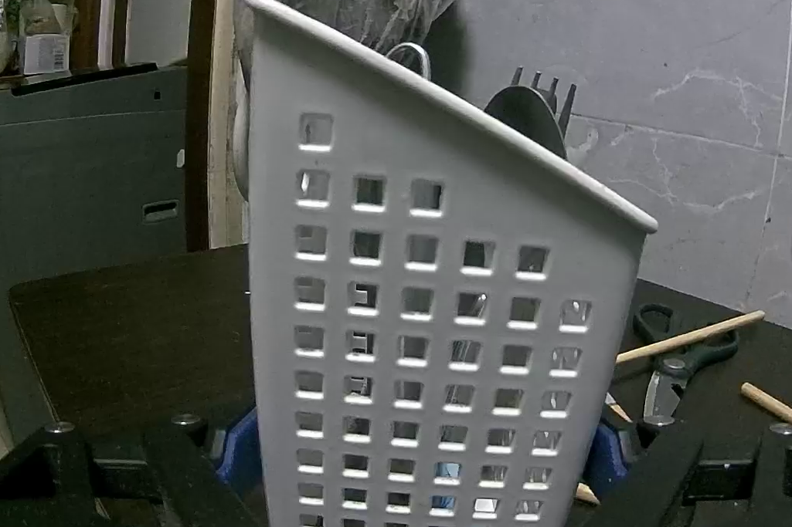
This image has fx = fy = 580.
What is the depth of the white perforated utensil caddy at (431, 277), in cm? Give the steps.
Actual size ≈ 6.5 cm
Opposite edges: (251, 279), (635, 275)
Size in the image = sqrt((635 - 251)^2 + (279 - 275)^2) = 384 px
Depth = focal length * actual size / size in the image = 580 * 6.5 / 384 = 9.8 cm
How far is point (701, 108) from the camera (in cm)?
45.2
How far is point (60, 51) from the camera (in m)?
1.419
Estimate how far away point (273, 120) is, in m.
0.085
